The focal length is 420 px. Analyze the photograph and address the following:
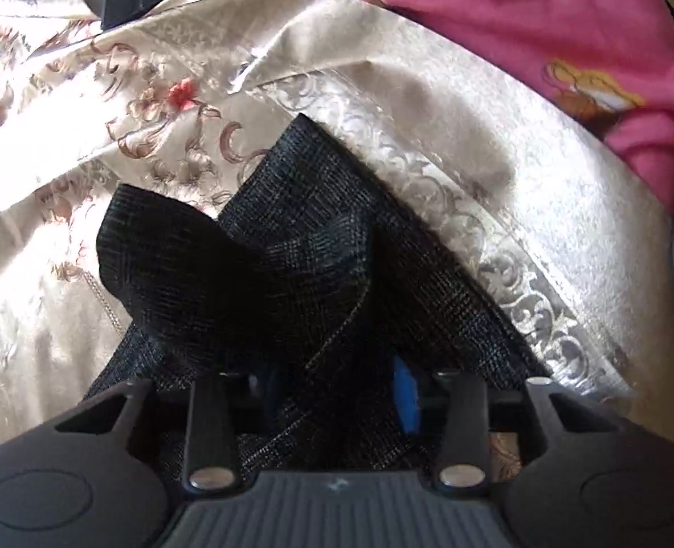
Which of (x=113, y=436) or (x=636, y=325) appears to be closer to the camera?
(x=113, y=436)

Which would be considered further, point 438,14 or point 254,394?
point 438,14

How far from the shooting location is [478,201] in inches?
6.18

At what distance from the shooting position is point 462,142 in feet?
0.53

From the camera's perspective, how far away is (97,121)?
0.26 m

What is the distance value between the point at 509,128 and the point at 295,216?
97 mm

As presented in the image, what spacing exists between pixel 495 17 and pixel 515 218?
8.2 cm

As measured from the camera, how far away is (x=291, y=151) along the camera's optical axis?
18.7cm

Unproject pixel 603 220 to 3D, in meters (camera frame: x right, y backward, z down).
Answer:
(0.091, -0.124, -0.017)

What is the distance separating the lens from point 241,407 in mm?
84

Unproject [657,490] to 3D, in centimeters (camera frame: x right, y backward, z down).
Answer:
(4.9, -4.5, 3.4)

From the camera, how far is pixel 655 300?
118mm

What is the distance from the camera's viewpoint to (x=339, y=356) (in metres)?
0.14

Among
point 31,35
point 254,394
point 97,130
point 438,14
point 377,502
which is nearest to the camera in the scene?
point 377,502

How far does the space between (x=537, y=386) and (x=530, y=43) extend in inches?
5.16

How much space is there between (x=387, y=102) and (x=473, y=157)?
0.154 ft

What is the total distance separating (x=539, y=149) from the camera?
0.460ft

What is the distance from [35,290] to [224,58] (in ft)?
0.74

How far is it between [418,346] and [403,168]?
0.07 metres

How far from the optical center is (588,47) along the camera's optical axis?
0.12m

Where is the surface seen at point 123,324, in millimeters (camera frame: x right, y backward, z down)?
(-128, -231, 31)

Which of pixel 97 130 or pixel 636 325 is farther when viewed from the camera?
pixel 97 130

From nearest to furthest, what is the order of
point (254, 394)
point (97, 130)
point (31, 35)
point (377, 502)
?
point (377, 502)
point (254, 394)
point (97, 130)
point (31, 35)
